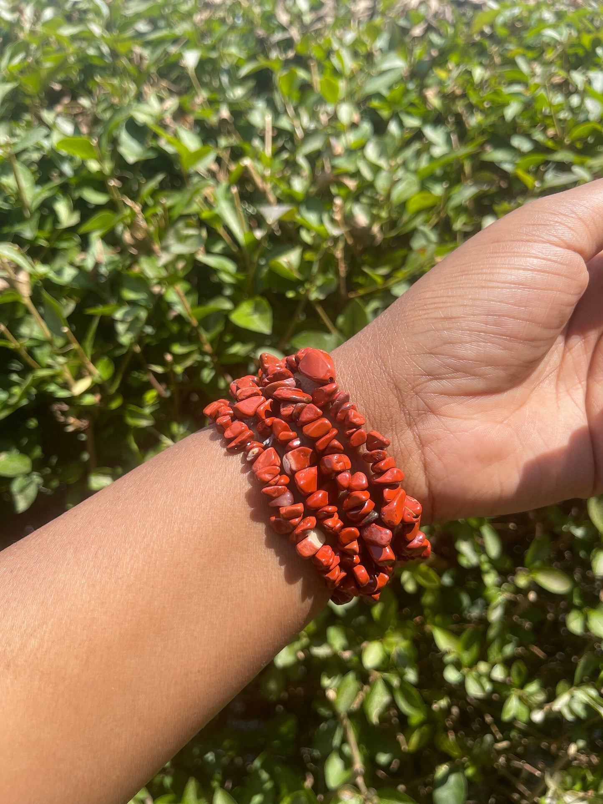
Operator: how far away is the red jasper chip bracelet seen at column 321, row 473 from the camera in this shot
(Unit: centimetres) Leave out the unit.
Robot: 17.4
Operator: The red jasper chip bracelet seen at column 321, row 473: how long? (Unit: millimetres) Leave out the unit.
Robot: 63
